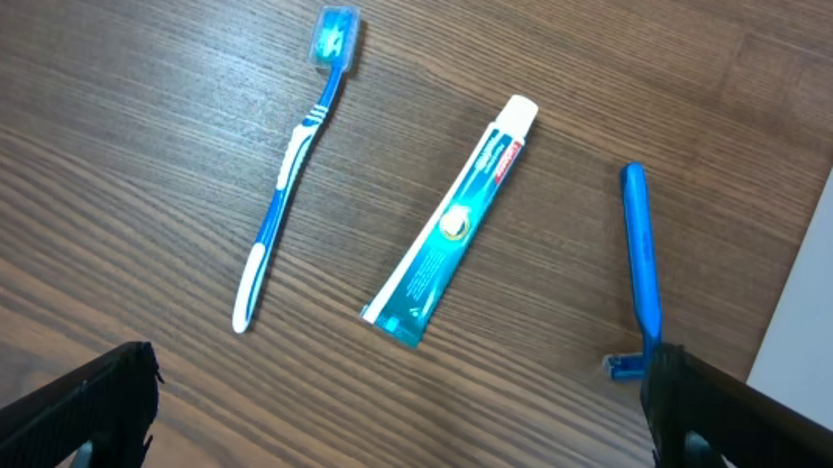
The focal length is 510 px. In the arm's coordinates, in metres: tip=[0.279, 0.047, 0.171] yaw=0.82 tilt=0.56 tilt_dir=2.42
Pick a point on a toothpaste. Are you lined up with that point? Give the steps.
Toothpaste: pixel (400, 306)
Going straight down, the gripper lands at: (407, 286)
Offset right in the image ≈ -0.003 m
Offset up in the image ≈ -0.011 m
Image right, in the arm's axes = (cos(yaw), sin(yaw)) = (cos(0.82), sin(0.82)) = (0.682, 0.731)
Image up, in the arm's axes = (-sin(yaw), cos(yaw)) = (-0.731, 0.682)
Move = offset right · image right + offset up · image up = -0.003 · (0.682, 0.731) + (-0.011) · (-0.731, 0.682) = (0.006, -0.010) m
New position = tip + move = (0.279, 0.047) + (0.006, -0.010) = (0.285, 0.037) m
Distance to move = √(0.006² + (-0.010)²) = 0.012 m
Lined up (within 0.02 m)? 0.012 < 0.02, so yes
